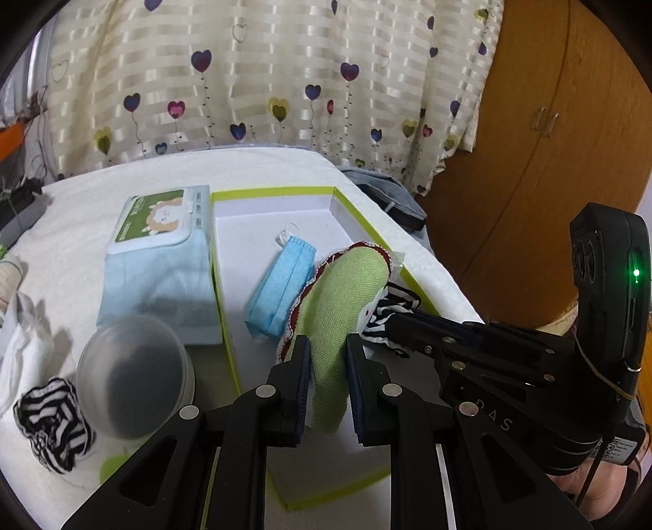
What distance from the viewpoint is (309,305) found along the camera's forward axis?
139 mm

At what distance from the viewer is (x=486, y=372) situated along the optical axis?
0.311 feet

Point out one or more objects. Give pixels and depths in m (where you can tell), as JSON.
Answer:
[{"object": "green-rimmed box", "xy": [273, 191], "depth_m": 0.270}, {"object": "clear tub", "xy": [131, 391]}, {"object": "wipes pack", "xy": [159, 252], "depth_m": 0.128}, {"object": "green rabbit sock", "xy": [346, 293], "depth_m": 0.132}, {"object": "blue face mask", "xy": [281, 277], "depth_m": 0.175}]

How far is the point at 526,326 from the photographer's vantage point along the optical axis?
677 mm

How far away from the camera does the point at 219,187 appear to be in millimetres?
313

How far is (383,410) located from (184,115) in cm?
69.6

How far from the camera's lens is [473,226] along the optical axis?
32.48 inches

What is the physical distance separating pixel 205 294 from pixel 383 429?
123mm

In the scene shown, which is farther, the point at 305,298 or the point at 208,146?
the point at 208,146

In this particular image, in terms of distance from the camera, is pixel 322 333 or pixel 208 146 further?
pixel 208 146

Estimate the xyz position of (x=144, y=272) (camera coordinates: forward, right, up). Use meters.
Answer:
(0.122, -0.108, 0.003)

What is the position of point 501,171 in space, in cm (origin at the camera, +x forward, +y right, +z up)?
(66.0, 61.1, 36.8)

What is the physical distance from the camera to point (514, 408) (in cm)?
6.3

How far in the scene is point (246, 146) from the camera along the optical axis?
1.421 ft

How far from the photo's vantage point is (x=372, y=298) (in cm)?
13.7

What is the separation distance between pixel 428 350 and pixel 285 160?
0.405 m

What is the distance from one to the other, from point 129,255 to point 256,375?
0.113 metres

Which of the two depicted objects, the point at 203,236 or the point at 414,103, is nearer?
the point at 203,236
